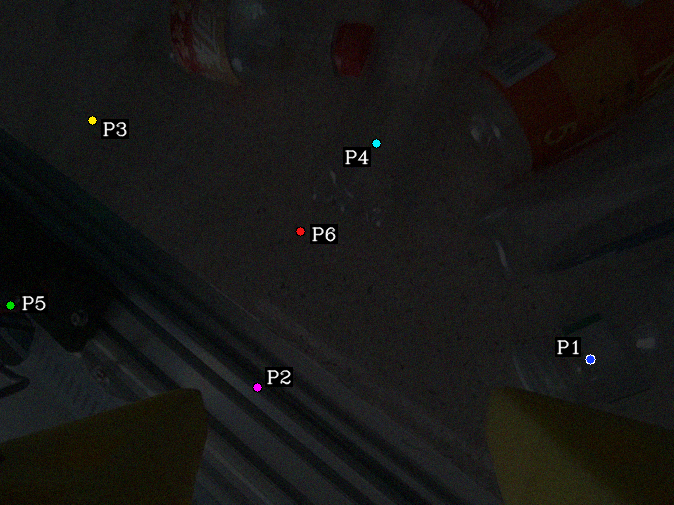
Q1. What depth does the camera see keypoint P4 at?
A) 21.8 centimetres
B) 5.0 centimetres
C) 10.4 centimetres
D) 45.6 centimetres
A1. A

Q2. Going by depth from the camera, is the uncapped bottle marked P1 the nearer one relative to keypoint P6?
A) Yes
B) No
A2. A

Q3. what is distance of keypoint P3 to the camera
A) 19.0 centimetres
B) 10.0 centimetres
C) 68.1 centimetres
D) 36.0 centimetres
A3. D

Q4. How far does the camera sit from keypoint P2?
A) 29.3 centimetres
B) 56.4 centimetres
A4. A

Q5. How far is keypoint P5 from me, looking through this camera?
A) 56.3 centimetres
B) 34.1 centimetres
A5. B

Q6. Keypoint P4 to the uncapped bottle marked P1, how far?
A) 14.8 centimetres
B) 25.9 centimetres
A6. A

